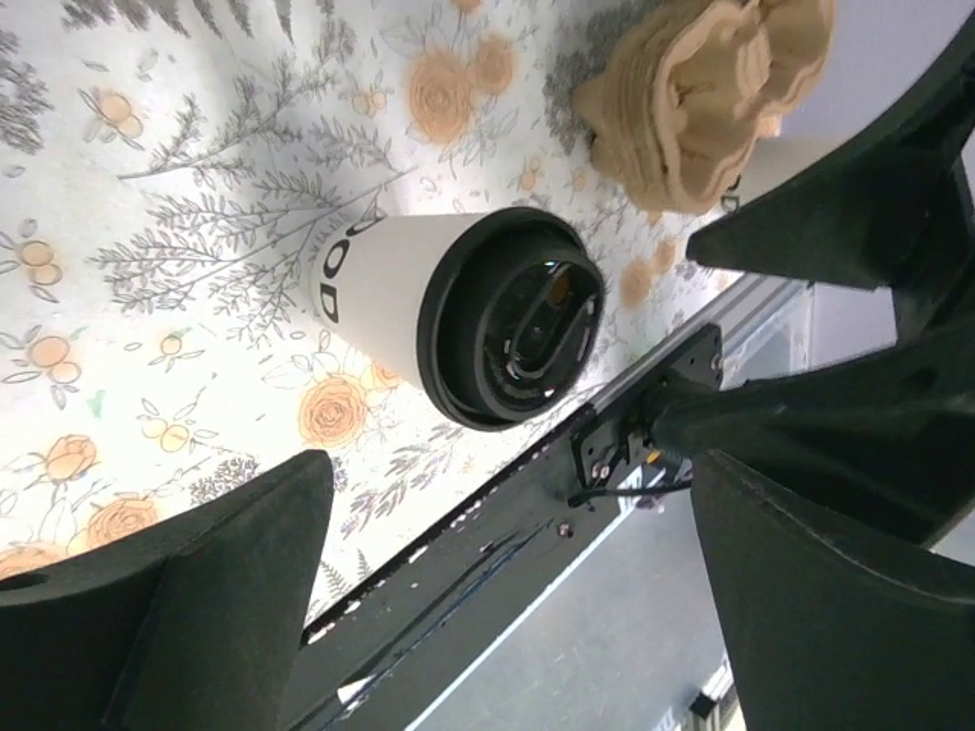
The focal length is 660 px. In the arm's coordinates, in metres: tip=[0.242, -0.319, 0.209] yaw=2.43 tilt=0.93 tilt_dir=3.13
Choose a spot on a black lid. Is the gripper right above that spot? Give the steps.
Black lid: at (514, 300)
Going straight down, the gripper lands at: (190, 313)
Error right in the picture ≈ 0.070 m
Error up in the picture ≈ 0.014 m
Picture right, in the arm's axes = (cos(yaw), sin(yaw)) = (cos(2.43), sin(2.43)) = (-0.757, 0.653)
Picture up, in the arm's axes = (-sin(yaw), cos(yaw)) = (-0.653, -0.757)
Move = error right × picture right + error up × picture up = 0.070 × (-0.757, 0.653) + 0.014 × (-0.653, -0.757) = (-0.062, 0.035) m
Goal = tip + move = (0.242, -0.319) + (-0.062, 0.035) = (0.180, -0.284) m
Length of the move = √((-0.062)² + 0.035²) = 0.071 m
Lined up (within 0.02 m)? 0.071 ≥ 0.02, so no
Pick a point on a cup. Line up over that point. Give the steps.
Cup: at (465, 293)
Going straight down, the gripper lands at: (190, 313)
Error right in the picture ≈ 0.053 m
Error up in the picture ≈ 0.018 m
Picture right, in the arm's axes = (cos(yaw), sin(yaw)) = (cos(2.43), sin(2.43)) = (-0.757, 0.653)
Picture up, in the arm's axes = (-sin(yaw), cos(yaw)) = (-0.653, -0.757)
Move = error right × picture right + error up × picture up = 0.053 × (-0.757, 0.653) + 0.018 × (-0.653, -0.757) = (-0.052, 0.021) m
Goal = tip + move = (0.242, -0.319) + (-0.052, 0.021) = (0.190, -0.298) m
Length of the move = √((-0.052)² + 0.021²) = 0.056 m
Already lined up (within 0.02 m)? 0.056 ≥ 0.02, so no
